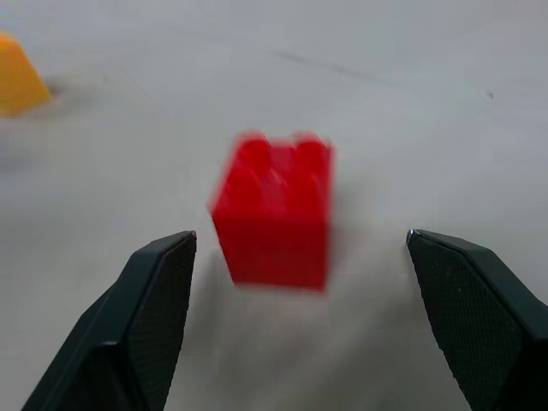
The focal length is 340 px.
Prompt: How much is the width of the red cube seen at (x=271, y=209) (m)? Return JSON.
Response: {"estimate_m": 0.031}

Prompt: The red cube seen at (x=271, y=209) — how long is it (m)? Return JSON.
Response: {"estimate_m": 0.044}

